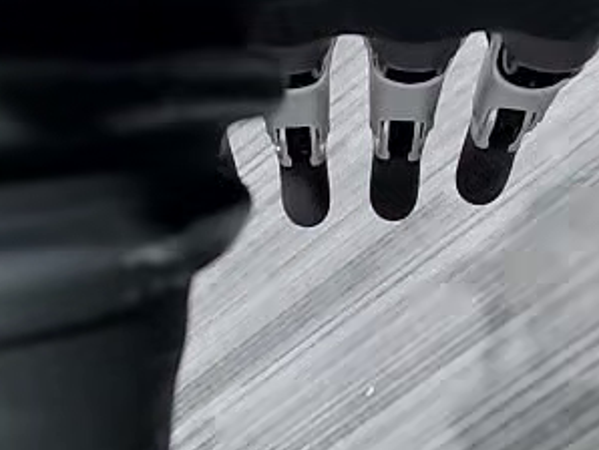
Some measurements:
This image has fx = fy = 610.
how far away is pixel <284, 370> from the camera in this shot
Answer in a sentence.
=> It's 62.9 centimeters away.
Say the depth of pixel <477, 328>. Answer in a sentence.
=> I'd estimate 54.1 centimeters.
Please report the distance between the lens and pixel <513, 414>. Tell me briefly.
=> 51.2 centimeters, roughly.
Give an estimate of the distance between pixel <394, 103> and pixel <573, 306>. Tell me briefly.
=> Just about 42.4 centimeters.
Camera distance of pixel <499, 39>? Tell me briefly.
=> 11.1 centimeters or so.
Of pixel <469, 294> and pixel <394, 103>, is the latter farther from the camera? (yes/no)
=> No.
